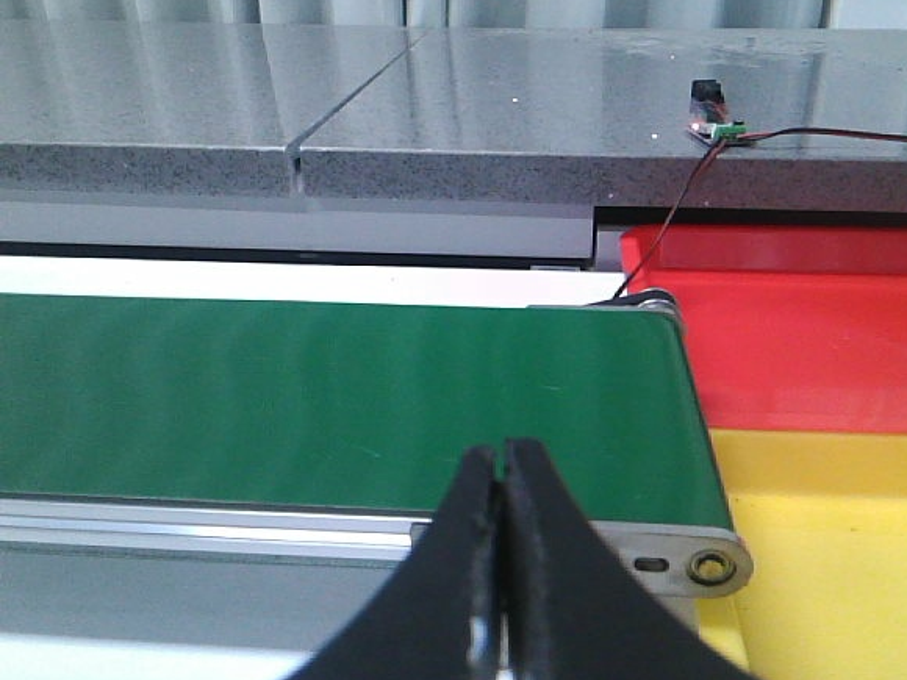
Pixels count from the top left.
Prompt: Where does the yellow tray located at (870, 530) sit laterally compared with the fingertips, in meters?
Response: right: 0.164 m

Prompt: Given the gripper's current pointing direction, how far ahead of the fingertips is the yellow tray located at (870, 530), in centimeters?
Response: 19.2 cm

